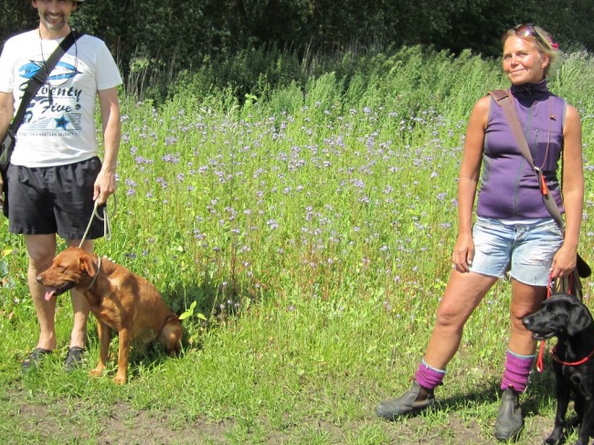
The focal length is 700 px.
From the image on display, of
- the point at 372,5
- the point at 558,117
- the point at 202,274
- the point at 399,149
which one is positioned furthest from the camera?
the point at 372,5

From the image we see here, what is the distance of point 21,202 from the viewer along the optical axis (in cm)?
402

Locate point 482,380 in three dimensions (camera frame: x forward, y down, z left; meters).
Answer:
(4.36, 0.97, -1.14)

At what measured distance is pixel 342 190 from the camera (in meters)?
6.46

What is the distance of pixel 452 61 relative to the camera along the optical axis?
1505 centimetres

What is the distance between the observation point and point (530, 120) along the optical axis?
3.46 m

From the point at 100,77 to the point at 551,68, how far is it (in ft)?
8.11

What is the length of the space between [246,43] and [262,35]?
4.31 ft

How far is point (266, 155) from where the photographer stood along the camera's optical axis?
24.1 feet

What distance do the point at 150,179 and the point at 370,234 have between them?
2.20m

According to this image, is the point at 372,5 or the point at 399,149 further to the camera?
the point at 372,5

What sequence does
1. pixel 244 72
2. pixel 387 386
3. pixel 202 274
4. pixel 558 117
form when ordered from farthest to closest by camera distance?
pixel 244 72 → pixel 202 274 → pixel 387 386 → pixel 558 117

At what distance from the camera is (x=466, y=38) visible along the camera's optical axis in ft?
85.8

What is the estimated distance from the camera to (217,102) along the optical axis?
9909 mm

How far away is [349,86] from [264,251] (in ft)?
20.8

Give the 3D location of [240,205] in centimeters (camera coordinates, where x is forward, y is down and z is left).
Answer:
(616, -16, 50)

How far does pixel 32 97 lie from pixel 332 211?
9.43 ft

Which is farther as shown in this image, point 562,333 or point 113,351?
point 113,351

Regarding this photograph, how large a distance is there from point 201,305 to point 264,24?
517 inches

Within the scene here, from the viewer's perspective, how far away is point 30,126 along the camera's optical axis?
3.94 meters

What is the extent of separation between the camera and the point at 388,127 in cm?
871

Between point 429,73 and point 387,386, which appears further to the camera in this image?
point 429,73

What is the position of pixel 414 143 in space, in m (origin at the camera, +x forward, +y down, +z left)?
(8.28, -0.95, -1.39)
